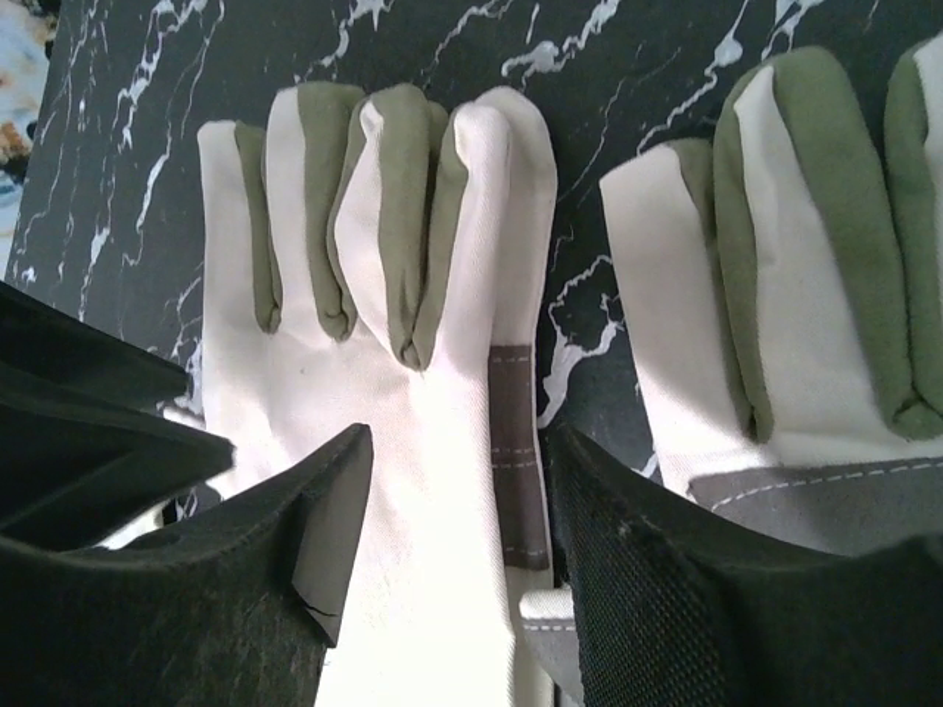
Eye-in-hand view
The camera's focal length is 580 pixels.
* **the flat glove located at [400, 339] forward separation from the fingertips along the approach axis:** 0.043 metres
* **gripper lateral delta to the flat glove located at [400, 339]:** left: 0.021 metres
